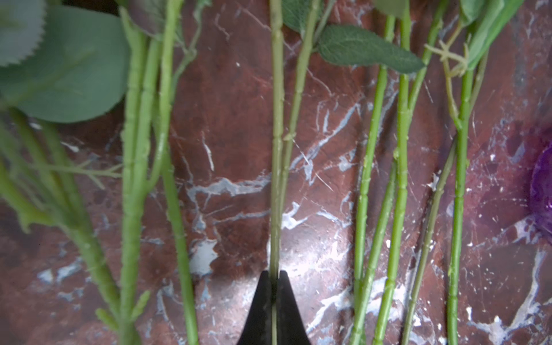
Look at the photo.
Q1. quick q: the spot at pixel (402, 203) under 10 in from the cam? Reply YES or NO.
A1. YES

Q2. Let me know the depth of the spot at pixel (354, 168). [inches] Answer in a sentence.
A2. The range from the camera to the spot at pixel (354, 168) is 4.7 in.

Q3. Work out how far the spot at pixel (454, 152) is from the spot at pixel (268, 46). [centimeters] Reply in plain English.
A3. Straight-line distance, the spot at pixel (454, 152) to the spot at pixel (268, 46): 13.3 cm.

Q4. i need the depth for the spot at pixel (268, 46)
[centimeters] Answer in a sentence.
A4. The estimated depth of the spot at pixel (268, 46) from the camera is 10.6 cm.

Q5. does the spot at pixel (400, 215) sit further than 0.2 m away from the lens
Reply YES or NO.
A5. NO

